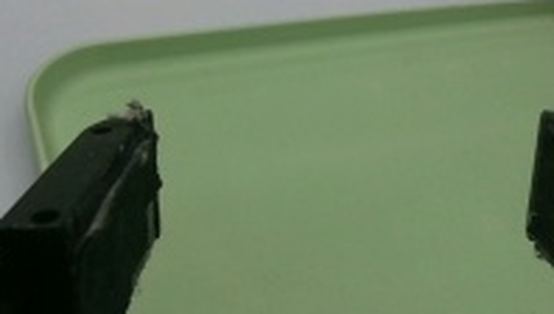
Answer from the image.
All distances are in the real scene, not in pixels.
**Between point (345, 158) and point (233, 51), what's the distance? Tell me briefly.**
Around 0.077 meters, point to point.

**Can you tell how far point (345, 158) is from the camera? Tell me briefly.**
I'd estimate 0.248 meters.

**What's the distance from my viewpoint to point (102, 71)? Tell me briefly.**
Estimated at 0.257 meters.

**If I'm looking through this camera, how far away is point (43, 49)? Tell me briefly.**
Depth: 0.264 meters.

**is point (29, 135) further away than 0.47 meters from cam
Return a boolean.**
False

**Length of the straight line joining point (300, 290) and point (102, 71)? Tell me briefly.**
Just about 0.127 meters.

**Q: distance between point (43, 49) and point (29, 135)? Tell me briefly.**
0.053 meters

